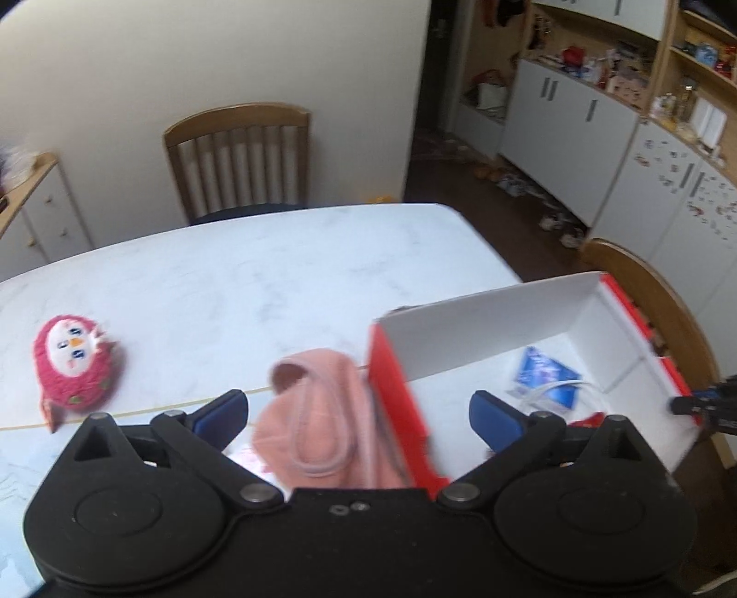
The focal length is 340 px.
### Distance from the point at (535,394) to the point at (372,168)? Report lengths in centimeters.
115.1 centimeters.

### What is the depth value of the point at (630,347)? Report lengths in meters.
0.289 meters.

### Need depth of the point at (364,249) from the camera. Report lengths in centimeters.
46.7 centimeters.

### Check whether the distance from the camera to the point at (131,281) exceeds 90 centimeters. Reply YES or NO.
NO.

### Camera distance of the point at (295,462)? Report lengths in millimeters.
217 millimeters.

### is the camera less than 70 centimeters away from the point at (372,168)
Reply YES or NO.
NO.

